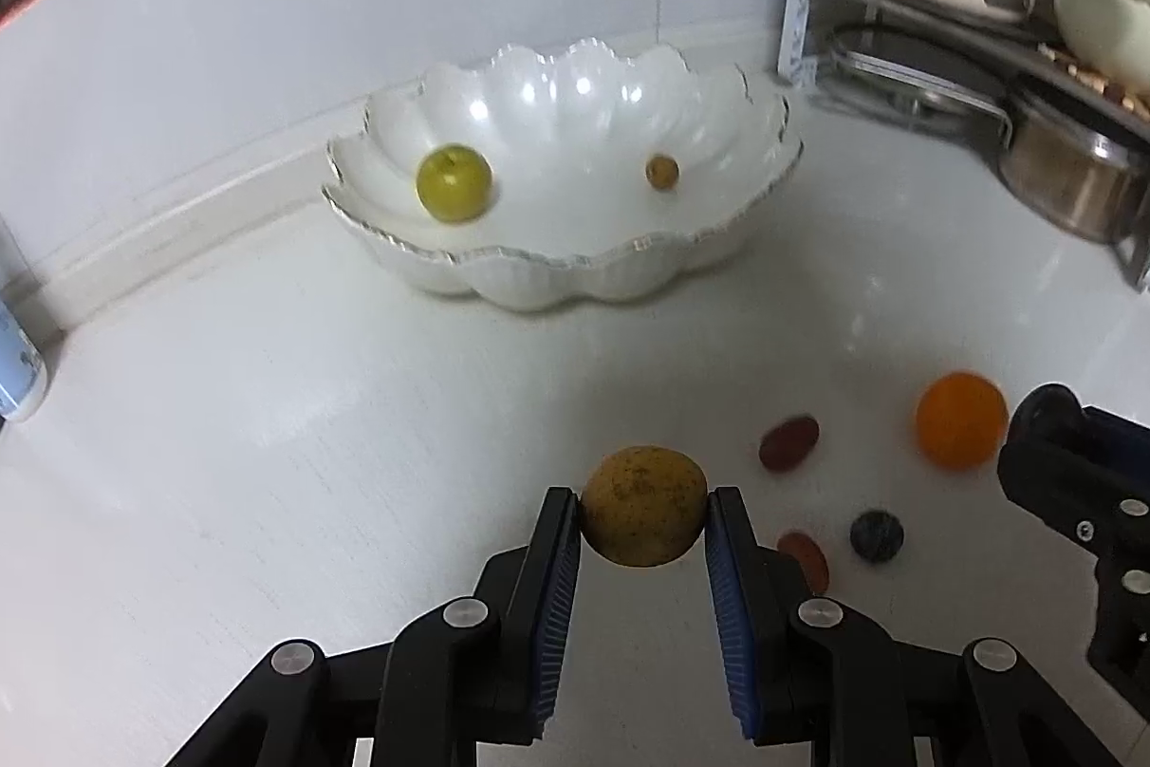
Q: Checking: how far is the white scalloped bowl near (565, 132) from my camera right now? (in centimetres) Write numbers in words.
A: forty-two centimetres
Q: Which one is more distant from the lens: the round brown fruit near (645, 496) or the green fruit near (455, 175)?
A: the green fruit
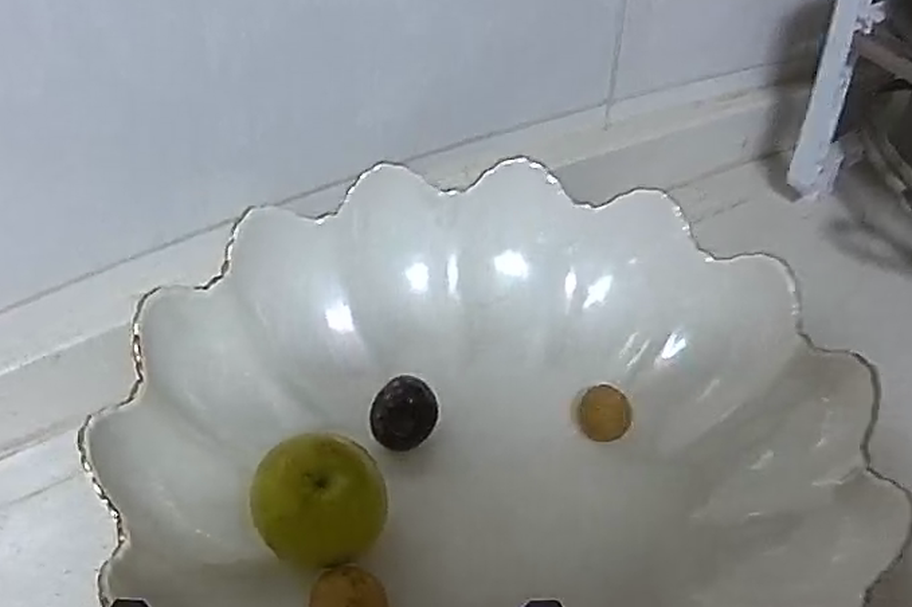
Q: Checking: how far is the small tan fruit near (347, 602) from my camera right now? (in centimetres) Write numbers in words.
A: twenty-seven centimetres
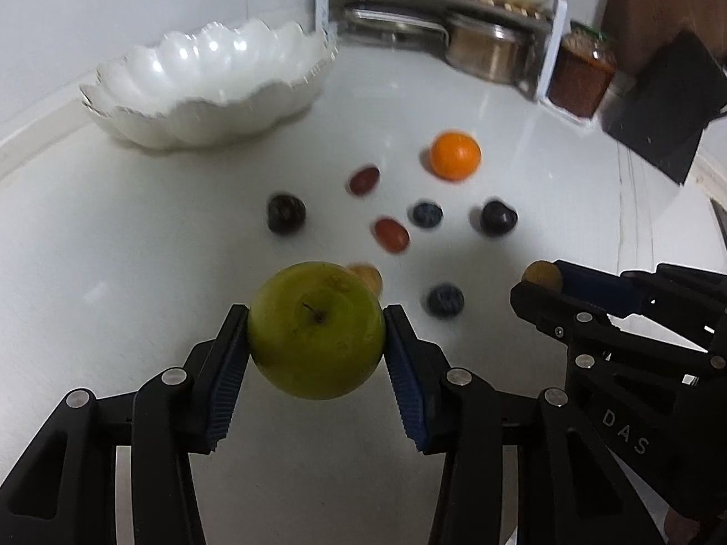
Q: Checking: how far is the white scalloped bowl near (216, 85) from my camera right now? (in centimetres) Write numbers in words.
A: forty centimetres
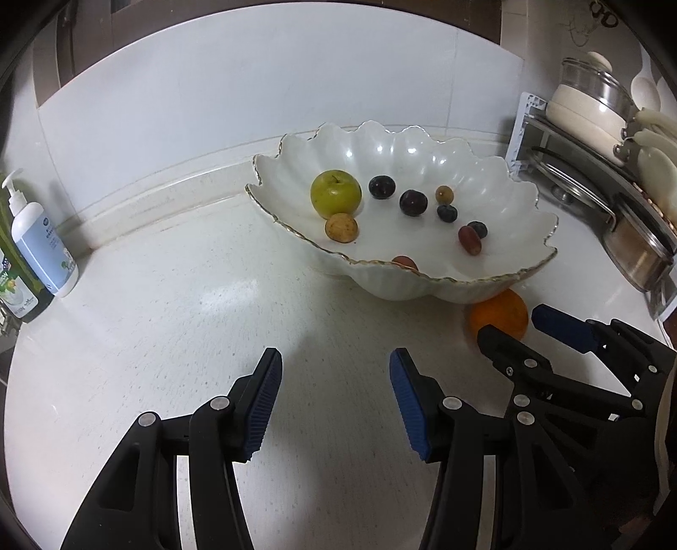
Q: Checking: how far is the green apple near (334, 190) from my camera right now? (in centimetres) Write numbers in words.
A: twenty-two centimetres
